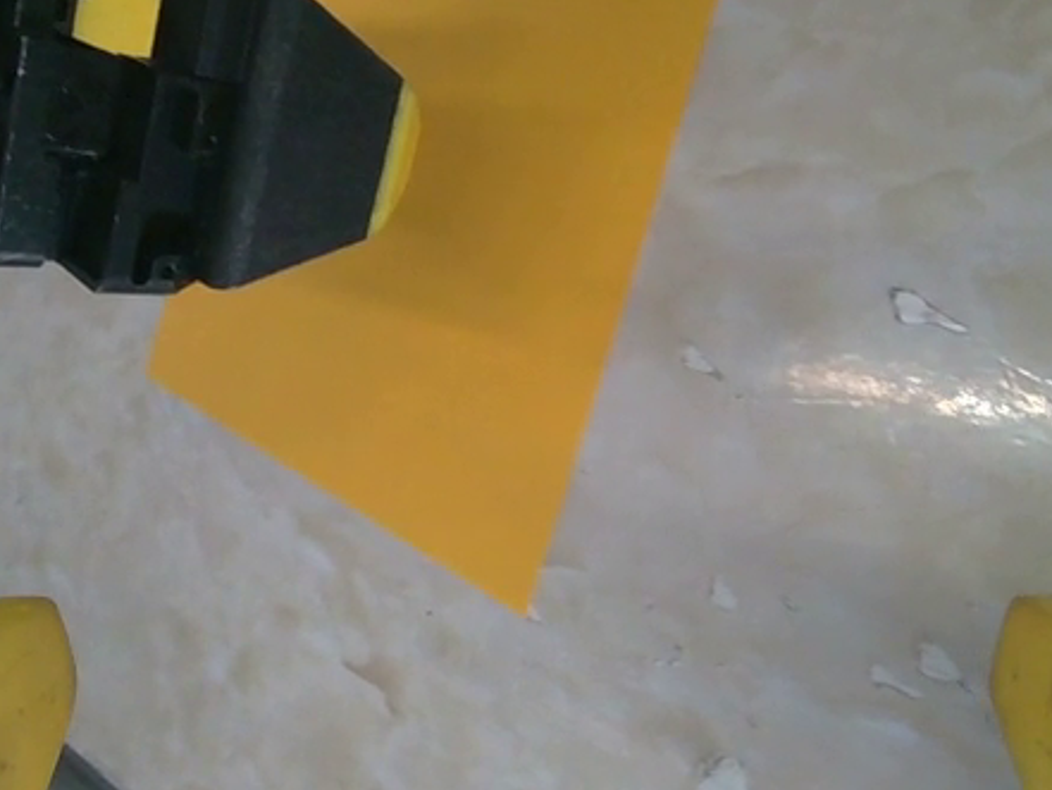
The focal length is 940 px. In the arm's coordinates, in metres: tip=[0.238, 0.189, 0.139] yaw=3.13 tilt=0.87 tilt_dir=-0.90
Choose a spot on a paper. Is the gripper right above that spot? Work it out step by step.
Paper: at (418, 368)
Spot straight below the gripper: (902, 547)
Offset right in the picture ≈ -0.137 m
Offset up in the picture ≈ 0.045 m
Picture right, in the arm's axes = (cos(yaw), sin(yaw)) = (cos(3.13), sin(3.13)) = (-1.000, 0.012)
Picture up, in the arm's axes = (-sin(yaw), cos(yaw)) = (-0.012, -1.000)
Move = offset right * picture right + offset up * picture up = -0.137 * (-1.000, 0.012) + 0.045 * (-0.012, -1.000) = (0.136, -0.047) m
Goal = tip + move = (0.238, 0.189) + (0.136, -0.047) = (0.374, 0.142) m
Distance to move = sqrt(0.136^2 + (-0.047)^2) = 0.144 m
Lined up (within 0.02 m)? 0.144 >= 0.02, so no
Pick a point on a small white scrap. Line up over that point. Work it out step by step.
Small white scrap: at (726, 781)
Spot straight below the gripper: (902, 547)
Offset right in the picture ≈ -0.043 m
Offset up in the picture ≈ -0.054 m
Picture right, in the arm's axes = (cos(yaw), sin(yaw)) = (cos(3.13), sin(3.13)) = (-1.000, 0.012)
Picture up, in the arm's axes = (-sin(yaw), cos(yaw)) = (-0.012, -1.000)
Move = offset right * picture right + offset up * picture up = -0.043 * (-1.000, 0.012) + (-0.054) * (-0.012, -1.000) = (0.044, 0.053) m
Goal = tip + move = (0.238, 0.189) + (0.044, 0.053) = (0.282, 0.242) m
Distance to move = sqrt(0.044^2 + 0.053^2) = 0.069 m
Lined up before the move (within 0.02 m)? 0.069 >= 0.02, so no
